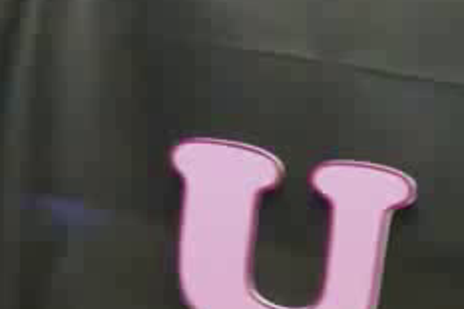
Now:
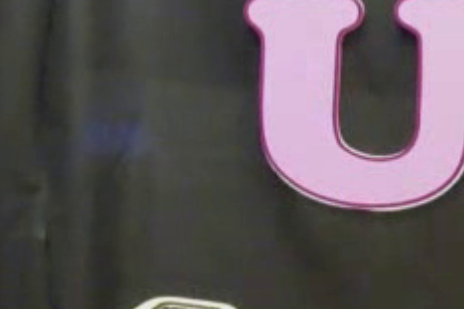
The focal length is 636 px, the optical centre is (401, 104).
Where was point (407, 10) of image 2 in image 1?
[323, 179]
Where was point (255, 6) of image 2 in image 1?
[181, 154]
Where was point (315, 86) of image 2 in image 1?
[232, 238]
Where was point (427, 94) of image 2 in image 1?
[336, 259]
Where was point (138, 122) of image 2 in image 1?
[63, 246]
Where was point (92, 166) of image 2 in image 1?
[18, 279]
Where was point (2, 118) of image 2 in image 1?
out of view
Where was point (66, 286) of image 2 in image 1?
out of view
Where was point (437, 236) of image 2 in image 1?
out of view
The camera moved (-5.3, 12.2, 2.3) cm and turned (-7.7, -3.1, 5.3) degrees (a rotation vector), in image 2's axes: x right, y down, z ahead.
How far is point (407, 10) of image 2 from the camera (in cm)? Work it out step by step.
Match in image 1: (323, 179)
Lens distortion: too large to triangulate
Depth by eye ≈ 72.6 cm
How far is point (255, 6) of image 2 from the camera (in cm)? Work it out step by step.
Match in image 1: (181, 154)
Lens distortion: too large to triangulate
Depth by eye ≈ 74.2 cm
